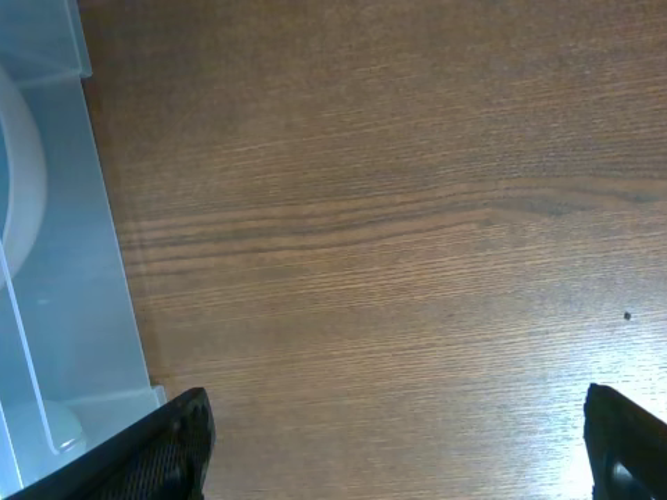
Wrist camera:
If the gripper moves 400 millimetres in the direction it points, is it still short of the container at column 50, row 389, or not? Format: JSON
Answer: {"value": false}
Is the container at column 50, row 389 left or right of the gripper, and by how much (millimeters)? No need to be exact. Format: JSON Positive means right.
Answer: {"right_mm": -230}
